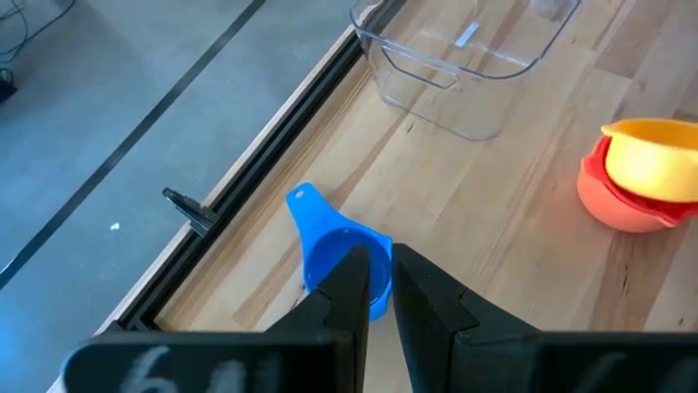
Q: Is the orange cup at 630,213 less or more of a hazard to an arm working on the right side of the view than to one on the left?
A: more
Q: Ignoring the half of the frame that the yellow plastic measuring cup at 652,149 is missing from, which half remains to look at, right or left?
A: right
